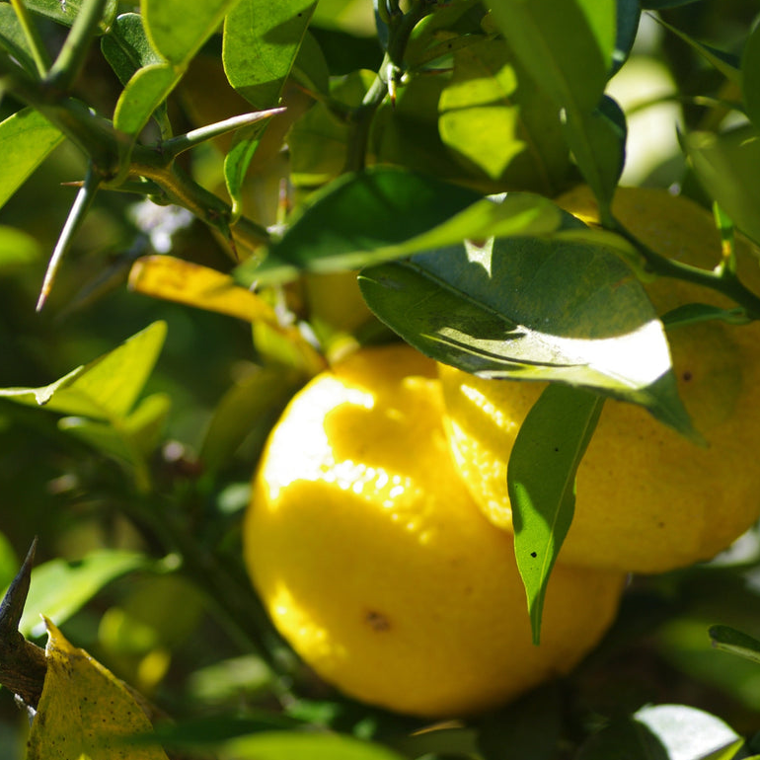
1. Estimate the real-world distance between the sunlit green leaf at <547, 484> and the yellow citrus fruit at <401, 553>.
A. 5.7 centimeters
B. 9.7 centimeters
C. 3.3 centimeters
A.
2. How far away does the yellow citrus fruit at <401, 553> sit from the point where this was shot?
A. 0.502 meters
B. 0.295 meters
B.
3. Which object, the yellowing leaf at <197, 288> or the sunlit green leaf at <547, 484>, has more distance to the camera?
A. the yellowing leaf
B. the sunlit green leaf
A.
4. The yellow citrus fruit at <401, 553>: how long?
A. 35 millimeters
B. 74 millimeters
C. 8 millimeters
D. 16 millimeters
B.
